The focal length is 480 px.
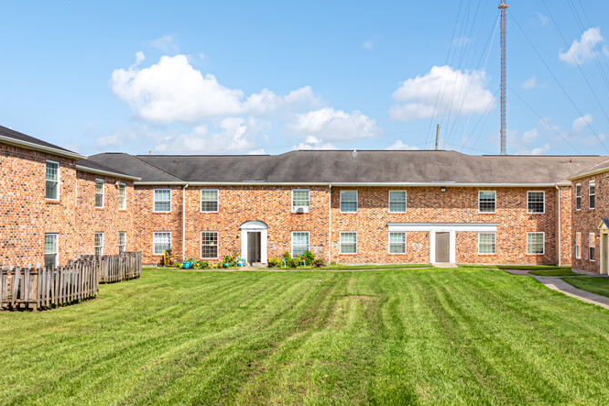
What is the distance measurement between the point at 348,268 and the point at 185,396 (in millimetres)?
22370

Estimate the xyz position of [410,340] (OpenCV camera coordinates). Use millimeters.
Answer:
(2313, 2975, 10068)

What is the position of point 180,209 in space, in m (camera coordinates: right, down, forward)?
(-7.84, 0.49, 31.85)

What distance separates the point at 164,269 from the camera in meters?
29.0

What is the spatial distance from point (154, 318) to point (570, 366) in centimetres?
1001

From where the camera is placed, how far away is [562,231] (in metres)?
29.4

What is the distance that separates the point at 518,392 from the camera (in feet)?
21.7

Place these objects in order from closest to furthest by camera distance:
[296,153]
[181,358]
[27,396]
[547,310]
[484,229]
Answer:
[27,396], [181,358], [547,310], [484,229], [296,153]

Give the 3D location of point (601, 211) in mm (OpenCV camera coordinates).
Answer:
(15341, 436, 23522)

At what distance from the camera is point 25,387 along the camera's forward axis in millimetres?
7554

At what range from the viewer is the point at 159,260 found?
3154 cm

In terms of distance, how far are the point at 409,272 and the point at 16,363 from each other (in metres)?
18.2

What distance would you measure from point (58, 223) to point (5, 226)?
2.89 metres

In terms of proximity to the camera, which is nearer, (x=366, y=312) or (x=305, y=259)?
(x=366, y=312)

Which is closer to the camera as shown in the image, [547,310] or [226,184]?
[547,310]

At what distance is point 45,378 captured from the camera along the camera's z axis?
7909mm

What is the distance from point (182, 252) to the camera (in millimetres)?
31430

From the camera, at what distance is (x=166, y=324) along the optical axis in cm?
1214

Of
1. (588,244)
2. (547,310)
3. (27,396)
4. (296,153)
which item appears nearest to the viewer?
(27,396)

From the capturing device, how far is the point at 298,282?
68.8ft

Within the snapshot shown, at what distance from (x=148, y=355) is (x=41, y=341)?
3.06 m

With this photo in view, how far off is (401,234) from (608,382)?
936 inches

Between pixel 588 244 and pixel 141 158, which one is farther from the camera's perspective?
pixel 141 158
